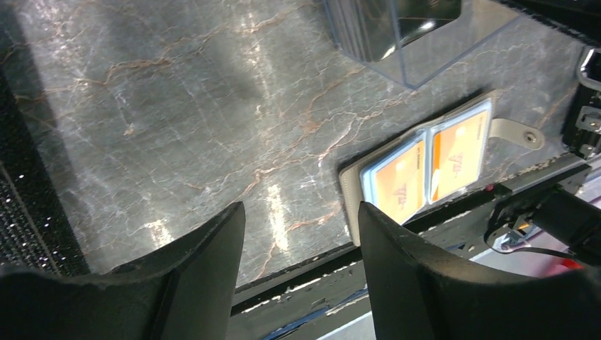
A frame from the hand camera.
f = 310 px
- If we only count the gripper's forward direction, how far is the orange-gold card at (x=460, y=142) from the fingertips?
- 10.9 centimeters
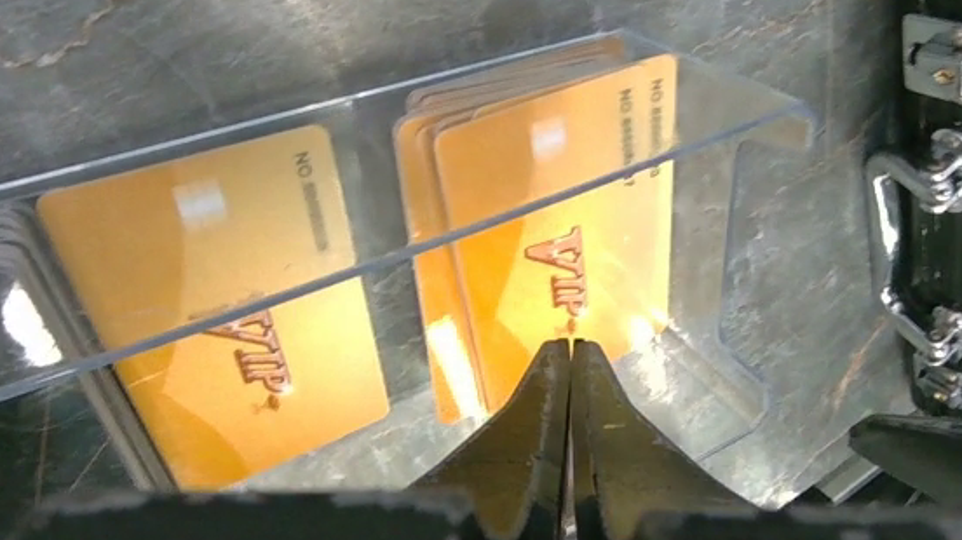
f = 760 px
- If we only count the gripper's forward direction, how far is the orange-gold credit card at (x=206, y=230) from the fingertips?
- 2.2 centimeters
